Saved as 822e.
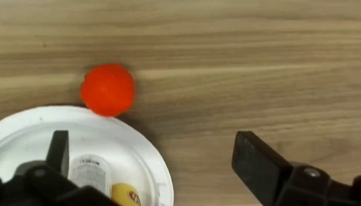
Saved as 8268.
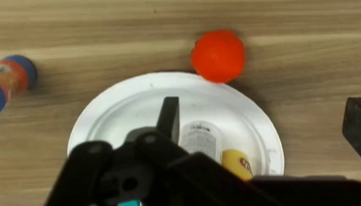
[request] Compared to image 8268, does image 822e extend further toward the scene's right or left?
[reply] right
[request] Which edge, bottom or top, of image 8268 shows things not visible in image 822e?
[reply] bottom
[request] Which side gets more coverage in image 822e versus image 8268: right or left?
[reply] right
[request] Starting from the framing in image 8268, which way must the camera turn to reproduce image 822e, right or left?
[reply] right
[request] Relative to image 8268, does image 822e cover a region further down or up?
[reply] up
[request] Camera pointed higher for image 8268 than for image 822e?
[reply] no
